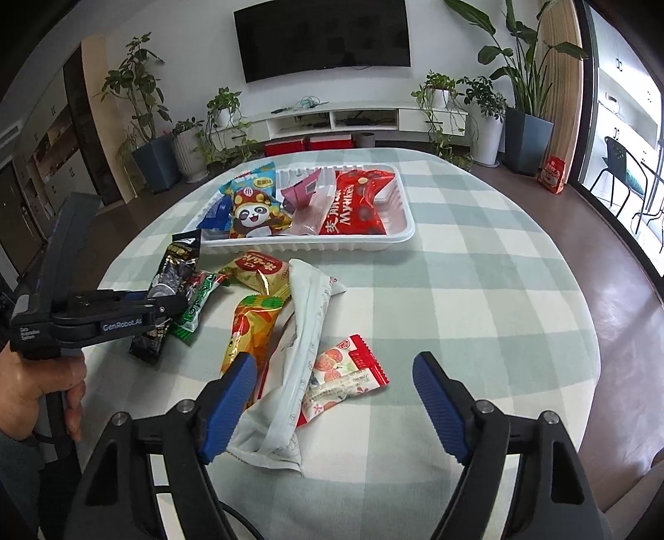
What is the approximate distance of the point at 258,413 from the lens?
0.412 feet

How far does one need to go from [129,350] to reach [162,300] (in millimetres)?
93

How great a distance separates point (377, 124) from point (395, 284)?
6.559 feet

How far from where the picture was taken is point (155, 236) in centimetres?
36.6

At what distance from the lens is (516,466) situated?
0.11 metres

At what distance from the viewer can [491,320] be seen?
0.611 feet

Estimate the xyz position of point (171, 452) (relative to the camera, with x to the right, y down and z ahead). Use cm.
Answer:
(-4.5, 4.5, 4.8)

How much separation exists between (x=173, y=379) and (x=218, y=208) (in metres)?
0.22

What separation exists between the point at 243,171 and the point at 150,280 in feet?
1.08

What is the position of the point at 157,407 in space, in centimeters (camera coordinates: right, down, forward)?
(-15.3, 10.4, 16.4)

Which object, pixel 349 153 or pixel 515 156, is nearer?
pixel 349 153

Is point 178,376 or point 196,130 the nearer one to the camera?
point 178,376

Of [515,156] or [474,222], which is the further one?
[515,156]

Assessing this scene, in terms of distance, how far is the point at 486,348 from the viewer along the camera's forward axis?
170mm

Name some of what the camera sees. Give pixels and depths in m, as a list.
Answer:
- panda packet [253,216]: 0.263 m
- red-and-white strawberry packet [345,374]: 0.159 m
- red packet [353,208]: 0.252 m
- long white packet [299,345]: 0.148 m
- tray [332,245]: 0.251 m

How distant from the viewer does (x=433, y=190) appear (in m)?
0.34

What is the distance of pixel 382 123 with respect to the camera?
1.73 metres

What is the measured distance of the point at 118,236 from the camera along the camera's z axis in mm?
1506
